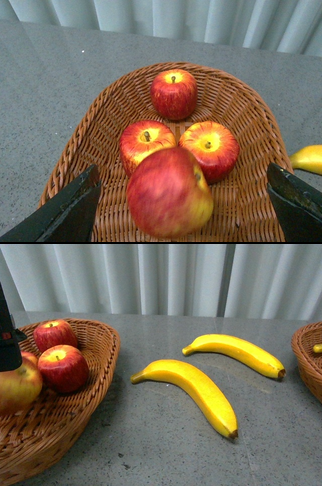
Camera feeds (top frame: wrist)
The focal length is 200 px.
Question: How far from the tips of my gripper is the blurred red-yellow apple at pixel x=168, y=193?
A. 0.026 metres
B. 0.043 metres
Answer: B.

